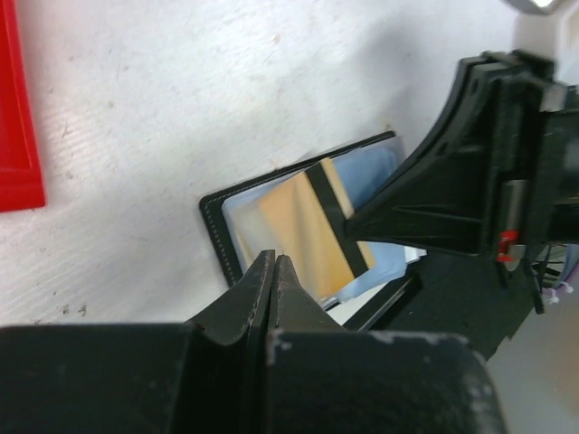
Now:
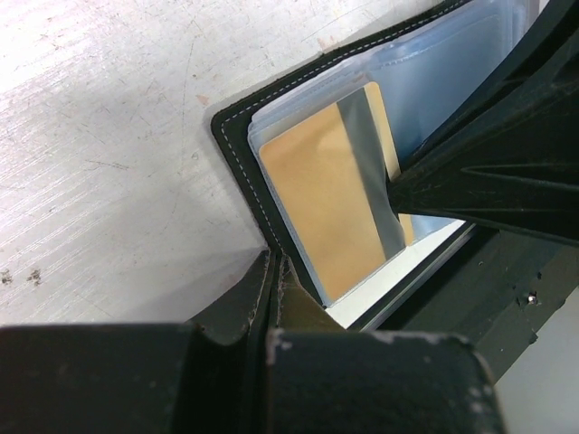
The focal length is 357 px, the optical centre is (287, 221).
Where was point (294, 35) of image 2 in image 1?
[253, 158]
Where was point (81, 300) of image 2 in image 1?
hidden
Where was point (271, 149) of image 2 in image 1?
[239, 227]
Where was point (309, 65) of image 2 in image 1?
[265, 175]
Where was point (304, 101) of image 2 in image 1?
[260, 197]
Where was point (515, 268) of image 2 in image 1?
[443, 318]
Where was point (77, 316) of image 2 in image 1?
hidden
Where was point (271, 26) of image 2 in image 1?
[239, 154]
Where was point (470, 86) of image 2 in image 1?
[376, 183]
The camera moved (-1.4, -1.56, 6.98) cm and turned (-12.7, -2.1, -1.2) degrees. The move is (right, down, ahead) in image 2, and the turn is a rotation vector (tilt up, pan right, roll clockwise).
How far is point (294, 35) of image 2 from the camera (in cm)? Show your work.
Match in image 1: (253, 158)
Lens distortion: small
Without the rotation = (253, 158) rotated by (12.7, 2.1, 1.2) degrees = (267, 71)
Disparity in y = 71 - 35 = 36 px
Pixels from centre = 71 - 221 = -150 px
Depth = (focal length * move down - pixels from centre * move ahead) / disparity = (357 * (-1.56) - (-150) * 6.98) / 36 = (-556.92 - (-1047)) / 36 = 490.08 / 36 = 13.6 cm
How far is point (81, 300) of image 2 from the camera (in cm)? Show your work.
Match in image 1: hidden, so can't triangulate
Estimated depth ~ 12.1 cm
